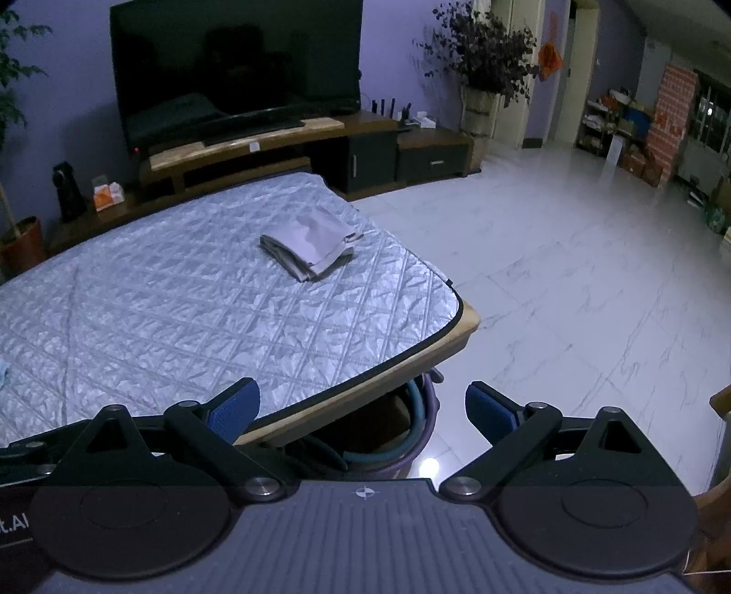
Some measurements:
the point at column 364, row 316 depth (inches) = 20.6
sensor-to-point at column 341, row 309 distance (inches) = 20.9
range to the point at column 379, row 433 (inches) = 27.1
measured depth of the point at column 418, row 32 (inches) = 58.4
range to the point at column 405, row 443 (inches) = 26.6
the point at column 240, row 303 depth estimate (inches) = 20.0
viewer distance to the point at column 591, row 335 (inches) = 43.5
